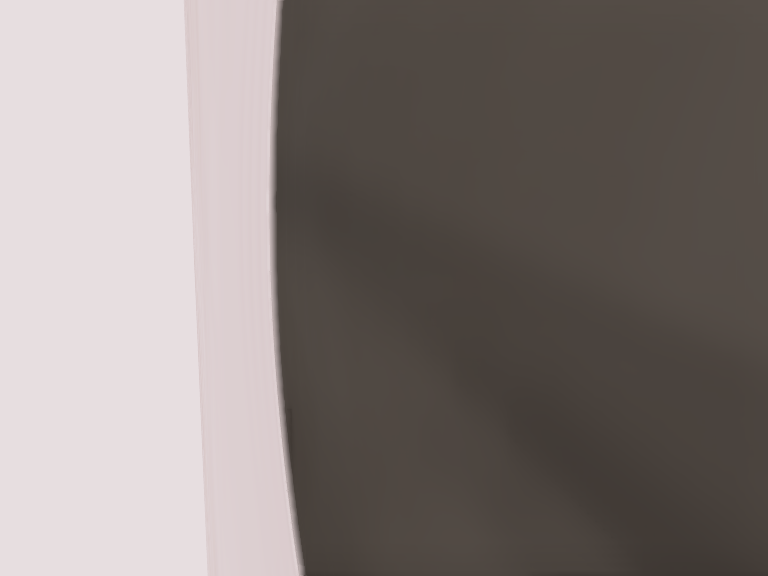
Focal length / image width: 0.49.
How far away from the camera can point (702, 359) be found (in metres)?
0.080

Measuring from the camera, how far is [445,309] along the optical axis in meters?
0.161

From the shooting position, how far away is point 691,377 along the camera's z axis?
82mm

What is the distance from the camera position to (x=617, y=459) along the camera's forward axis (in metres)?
0.097

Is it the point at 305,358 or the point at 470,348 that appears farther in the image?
the point at 305,358

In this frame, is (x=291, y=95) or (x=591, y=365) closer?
(x=591, y=365)

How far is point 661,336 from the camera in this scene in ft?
0.284

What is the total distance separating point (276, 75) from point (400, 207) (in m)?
0.351

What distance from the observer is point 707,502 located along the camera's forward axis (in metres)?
0.080

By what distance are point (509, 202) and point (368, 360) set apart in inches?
5.51

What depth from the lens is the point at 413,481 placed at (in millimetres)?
191

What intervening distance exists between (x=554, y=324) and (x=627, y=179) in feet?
0.140

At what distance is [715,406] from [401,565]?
18.7 cm

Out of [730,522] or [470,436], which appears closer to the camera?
[730,522]

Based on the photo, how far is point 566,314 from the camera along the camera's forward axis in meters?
0.108

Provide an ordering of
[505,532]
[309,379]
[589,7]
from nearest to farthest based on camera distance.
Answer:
[589,7] → [505,532] → [309,379]

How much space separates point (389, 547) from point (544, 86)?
0.235m

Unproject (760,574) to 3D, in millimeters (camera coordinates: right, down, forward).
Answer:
(71, 54, 73)

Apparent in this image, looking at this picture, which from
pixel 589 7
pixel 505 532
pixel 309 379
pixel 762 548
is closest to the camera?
pixel 762 548

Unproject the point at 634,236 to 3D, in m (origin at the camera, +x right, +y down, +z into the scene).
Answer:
(0.059, -0.012, 0.091)

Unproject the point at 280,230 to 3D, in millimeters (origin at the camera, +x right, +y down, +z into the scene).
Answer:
(-122, -68, 456)

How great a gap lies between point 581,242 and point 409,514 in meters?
0.162

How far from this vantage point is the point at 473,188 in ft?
0.467
